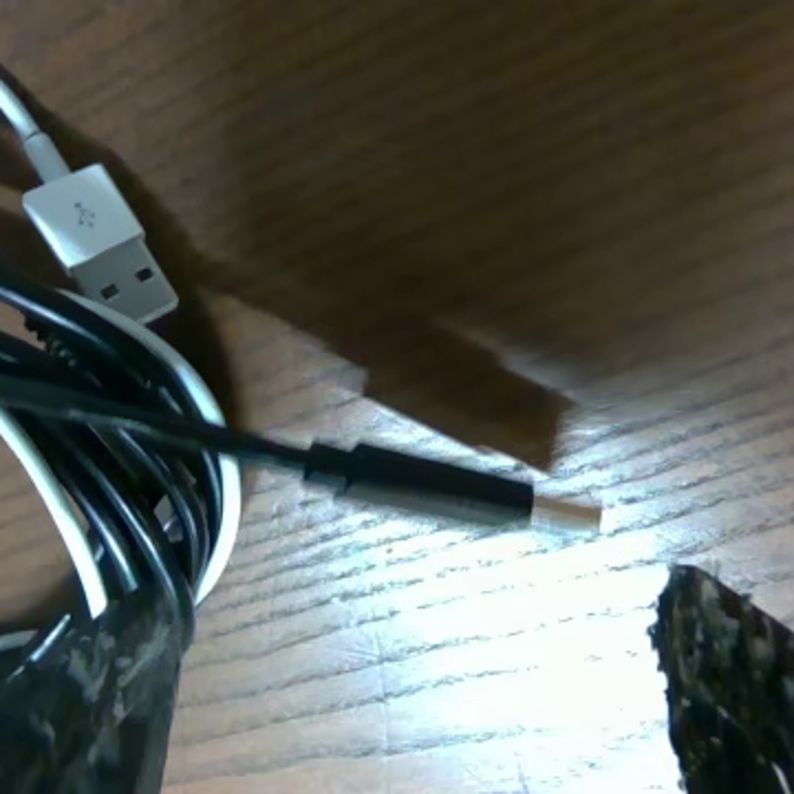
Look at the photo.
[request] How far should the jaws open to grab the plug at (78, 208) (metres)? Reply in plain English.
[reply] Width-wise, the plug at (78, 208) comes in at 0.014 meters.
